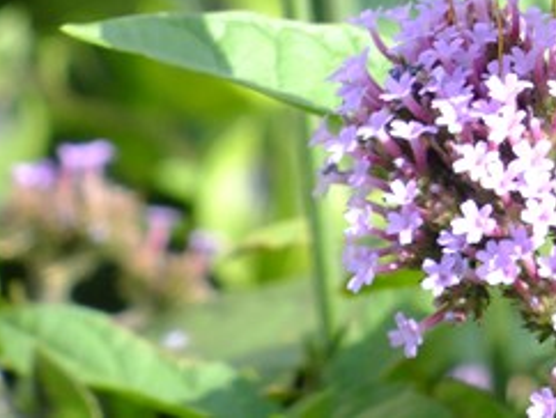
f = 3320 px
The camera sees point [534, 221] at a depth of 0.330 m.
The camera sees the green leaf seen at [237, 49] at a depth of 0.351 m.
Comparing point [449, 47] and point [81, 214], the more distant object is point [81, 214].
